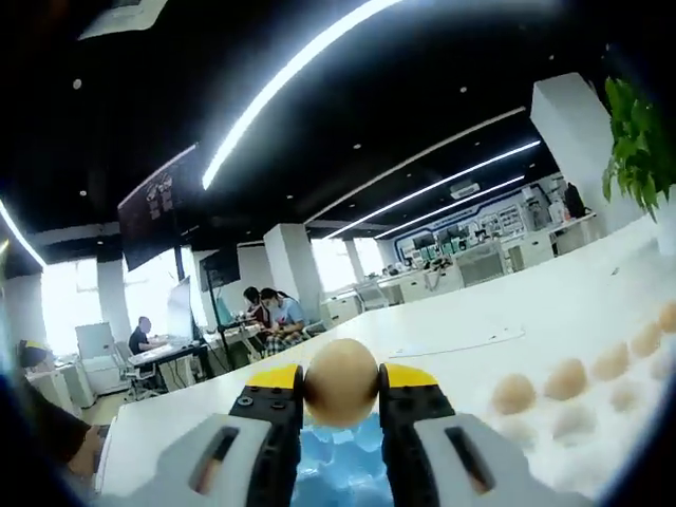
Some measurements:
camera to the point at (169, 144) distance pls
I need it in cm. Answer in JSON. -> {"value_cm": 164.9}
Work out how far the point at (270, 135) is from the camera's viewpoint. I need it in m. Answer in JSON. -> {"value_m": 2.266}
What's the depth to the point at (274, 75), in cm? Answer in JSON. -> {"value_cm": 122.8}
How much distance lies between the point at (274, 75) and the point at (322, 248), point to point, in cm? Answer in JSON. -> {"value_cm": 439.9}
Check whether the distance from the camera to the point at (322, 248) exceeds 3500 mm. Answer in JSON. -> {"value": true}
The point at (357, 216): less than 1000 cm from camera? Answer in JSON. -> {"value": true}
